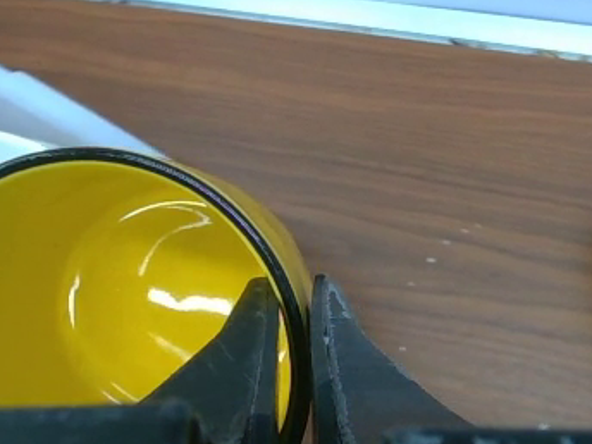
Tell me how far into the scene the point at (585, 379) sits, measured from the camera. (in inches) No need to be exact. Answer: The point at (585, 379) sits about 14 in away.
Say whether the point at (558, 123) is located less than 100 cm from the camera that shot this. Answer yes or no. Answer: Yes.
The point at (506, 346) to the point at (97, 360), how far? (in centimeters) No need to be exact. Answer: Close to 27 cm.
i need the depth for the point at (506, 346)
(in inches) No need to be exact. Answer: 15 in or so.
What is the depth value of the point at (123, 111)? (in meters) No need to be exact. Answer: That's 0.49 m.
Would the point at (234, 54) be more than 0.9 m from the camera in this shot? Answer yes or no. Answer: No.
